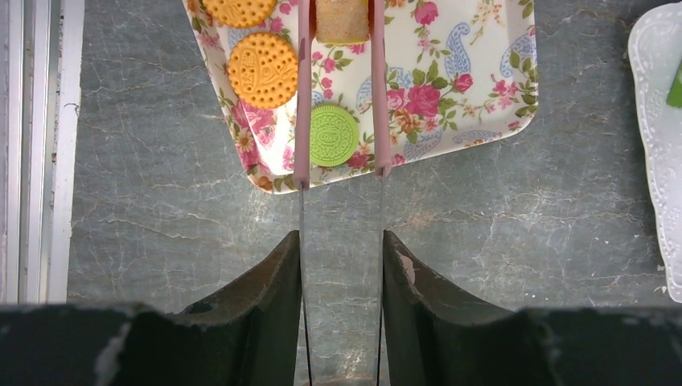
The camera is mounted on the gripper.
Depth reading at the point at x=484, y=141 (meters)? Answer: Somewhere near 0.247 meters.
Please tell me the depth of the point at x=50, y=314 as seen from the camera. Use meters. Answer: I'd say 0.034 meters.
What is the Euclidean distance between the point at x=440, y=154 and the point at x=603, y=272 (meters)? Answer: I'd say 0.194 meters.
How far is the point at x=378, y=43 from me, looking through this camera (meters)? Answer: Depth: 0.149 meters.
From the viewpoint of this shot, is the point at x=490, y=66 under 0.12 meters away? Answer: Nope
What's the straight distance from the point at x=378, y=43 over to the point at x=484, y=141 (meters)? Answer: 0.132 meters
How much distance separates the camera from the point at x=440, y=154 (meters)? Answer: The point at x=440, y=154 sits about 0.268 meters away.
